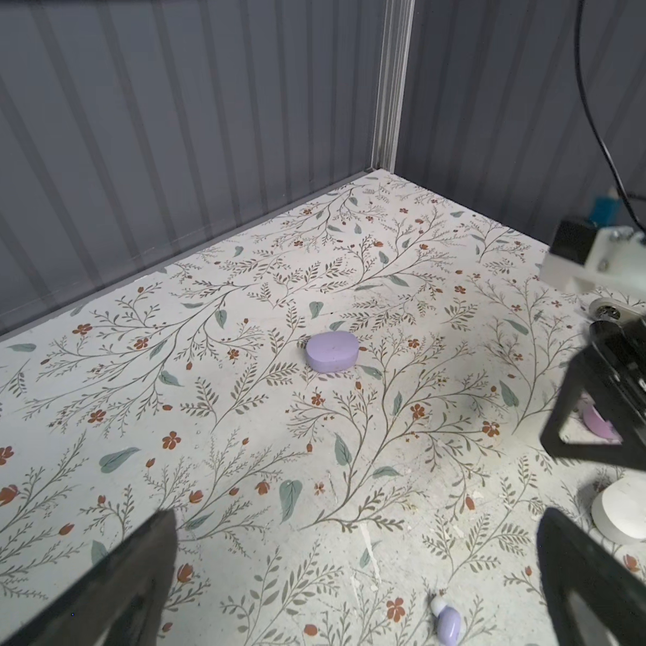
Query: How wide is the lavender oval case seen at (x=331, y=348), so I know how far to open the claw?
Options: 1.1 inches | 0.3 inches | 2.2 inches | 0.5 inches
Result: 2.2 inches
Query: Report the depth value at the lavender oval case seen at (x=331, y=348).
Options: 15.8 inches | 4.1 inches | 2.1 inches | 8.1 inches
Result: 15.8 inches
